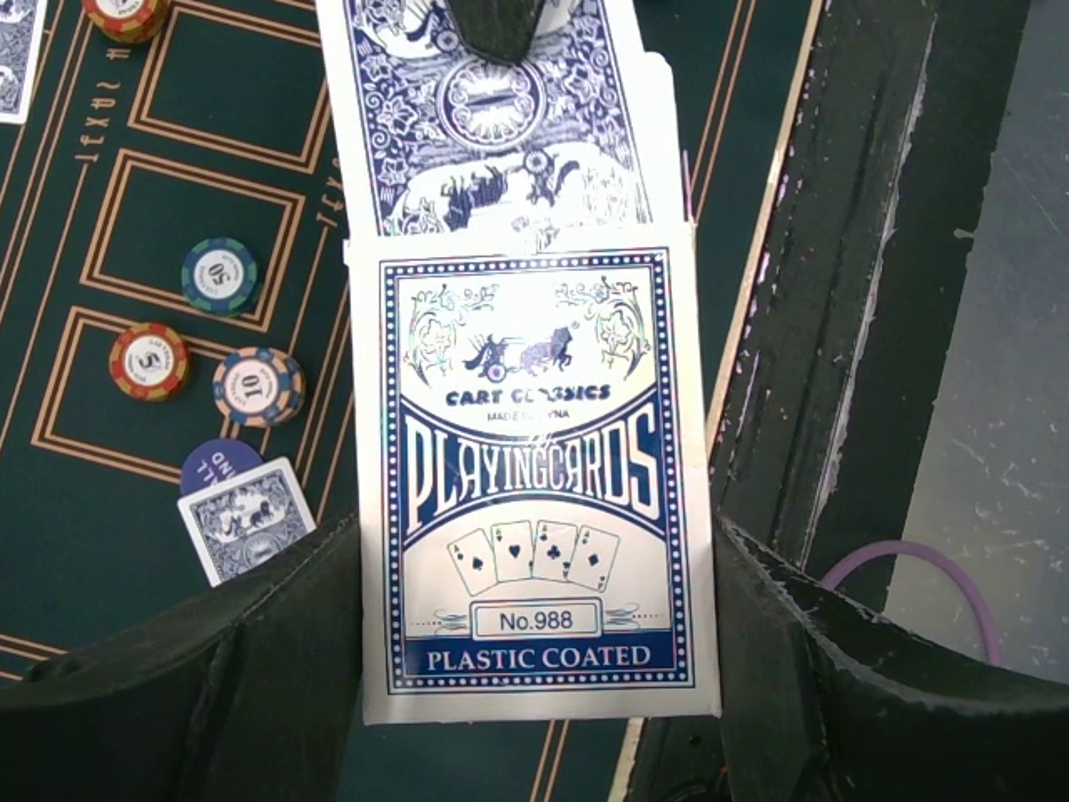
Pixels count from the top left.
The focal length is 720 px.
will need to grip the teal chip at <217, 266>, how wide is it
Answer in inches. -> Approx. 1.6 in.
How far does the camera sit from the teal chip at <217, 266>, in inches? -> Approx. 15.0 in.
